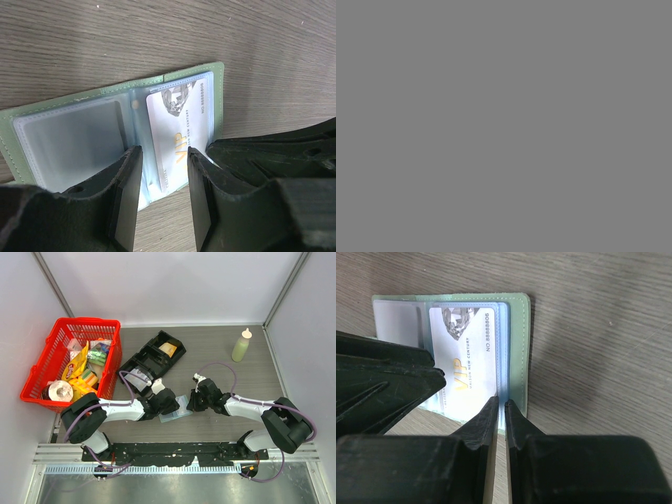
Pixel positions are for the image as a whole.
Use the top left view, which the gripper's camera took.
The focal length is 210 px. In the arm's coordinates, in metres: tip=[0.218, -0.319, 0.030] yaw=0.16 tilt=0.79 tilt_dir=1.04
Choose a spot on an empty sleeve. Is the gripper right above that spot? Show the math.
Empty sleeve: pixel (68, 136)
Spot straight below the gripper: (158, 149)
Gap right in the image ≈ -0.060 m
Gap up in the image ≈ 0.020 m
Image right, in the arm's axes = (cos(yaw), sin(yaw)) = (cos(0.16), sin(0.16)) = (0.987, 0.159)
Image up, in the arm's axes = (-sin(yaw), cos(yaw)) = (-0.159, 0.987)
Move = gap right * image right + gap up * image up = -0.060 * (0.987, 0.159) + 0.020 * (-0.159, 0.987) = (-0.062, 0.010) m
New position = tip + move = (0.218, -0.319) + (-0.062, 0.010) = (0.156, -0.309) m
Length of the move = sqrt((-0.062)^2 + 0.010^2) = 0.063 m
Lined up (within 0.02 m)? 0.063 >= 0.02, so no
